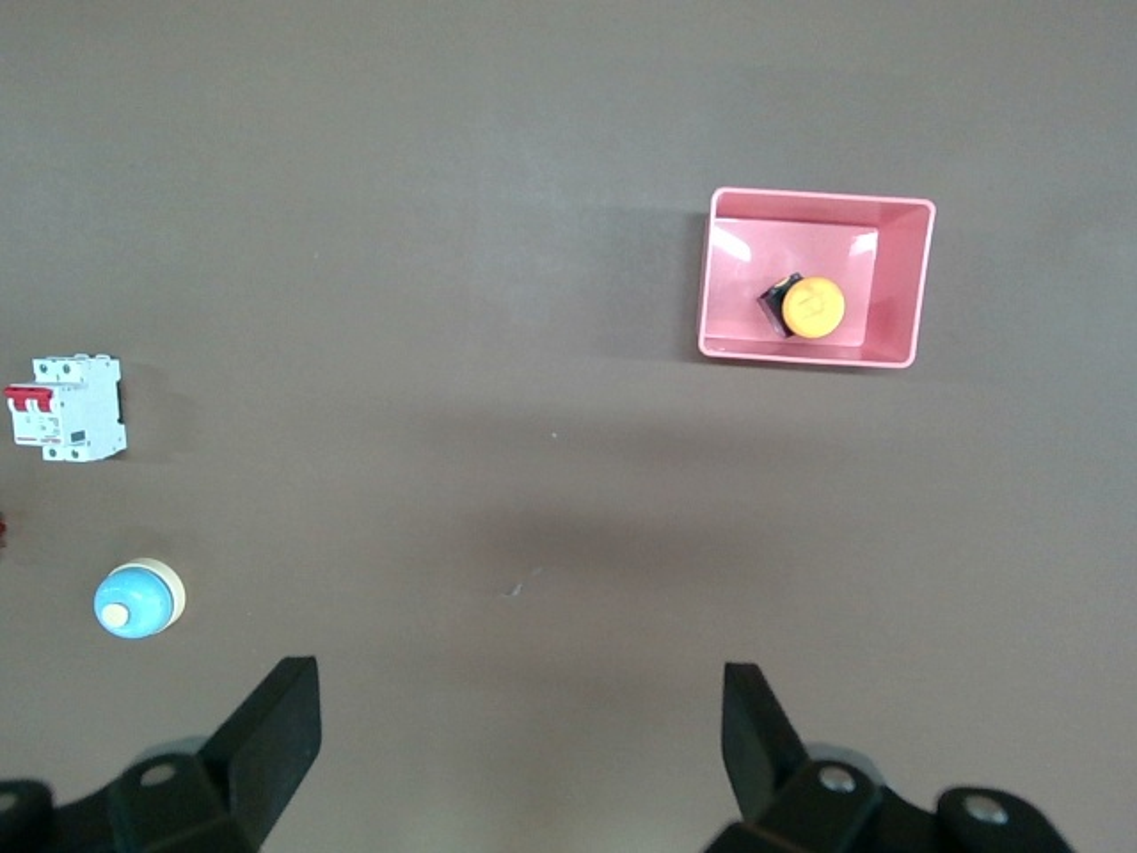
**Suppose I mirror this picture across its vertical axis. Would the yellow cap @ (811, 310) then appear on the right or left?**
left

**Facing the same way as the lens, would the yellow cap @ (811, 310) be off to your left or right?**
right

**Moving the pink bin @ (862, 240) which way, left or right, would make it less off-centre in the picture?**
left

